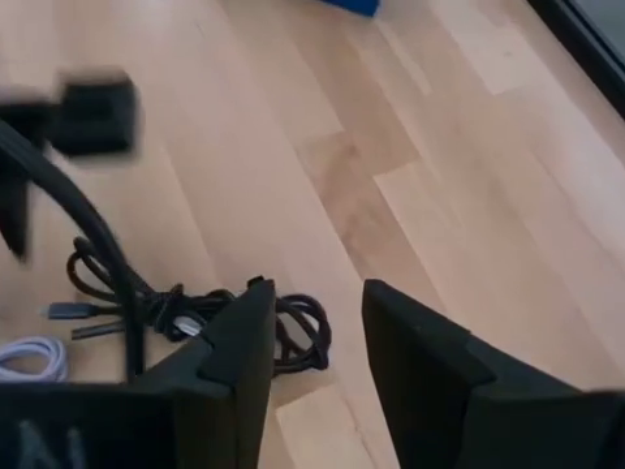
Ranking the spot at pixel (335,352) and the spot at pixel (404,336) by depth, the farther comes out as the spot at pixel (335,352).
The spot at pixel (211,228) appears at a camera distance of 0.292 m.
Comparing how far the spot at pixel (262,146) and the spot at pixel (366,396) are from the camera, the farther is the spot at pixel (262,146).
The z-distance from the camera to the spot at pixel (460,140) is 0.352 m.
The photo places the spot at pixel (214,137) at a depth of 0.320 m.
